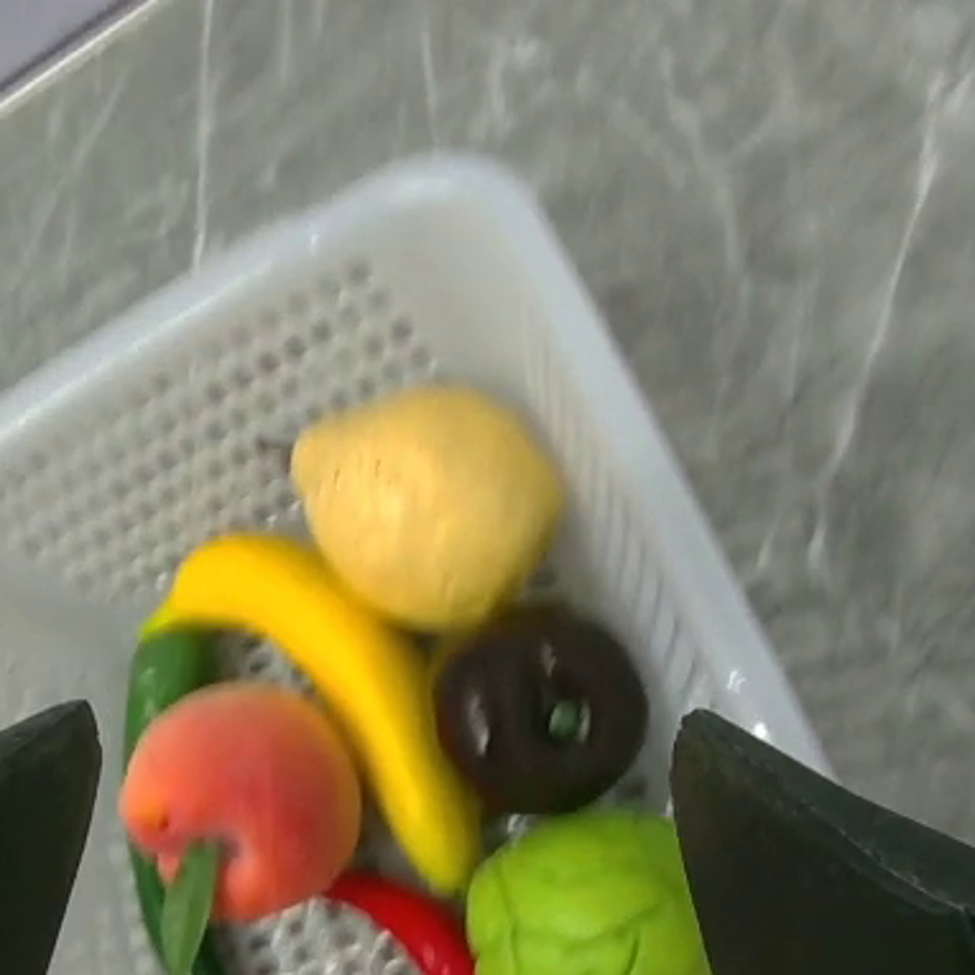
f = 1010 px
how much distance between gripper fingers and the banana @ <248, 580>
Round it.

0.21 m.

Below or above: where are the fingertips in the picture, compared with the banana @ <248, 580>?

Below.

